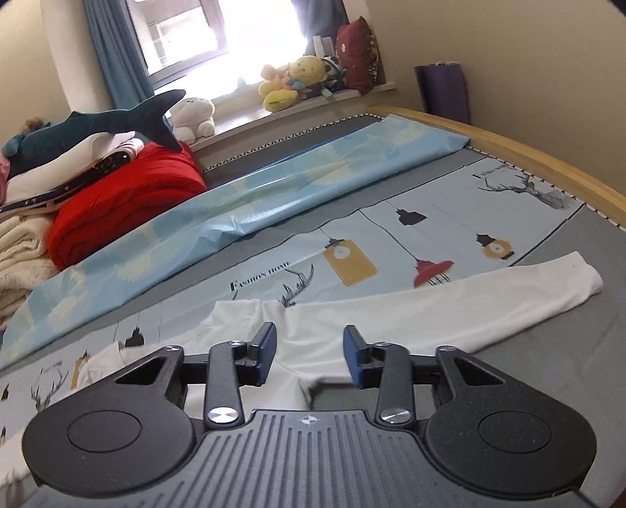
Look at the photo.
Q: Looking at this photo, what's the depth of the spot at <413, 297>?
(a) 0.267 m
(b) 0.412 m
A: b
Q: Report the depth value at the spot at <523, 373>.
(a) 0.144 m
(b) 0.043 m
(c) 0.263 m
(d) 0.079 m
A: c
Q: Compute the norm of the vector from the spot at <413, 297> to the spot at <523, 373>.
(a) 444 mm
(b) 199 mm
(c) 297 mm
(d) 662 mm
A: b
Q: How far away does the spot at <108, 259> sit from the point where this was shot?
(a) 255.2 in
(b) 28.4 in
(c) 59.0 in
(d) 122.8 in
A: b
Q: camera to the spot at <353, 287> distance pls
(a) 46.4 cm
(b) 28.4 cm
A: a
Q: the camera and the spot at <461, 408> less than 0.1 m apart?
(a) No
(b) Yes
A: b
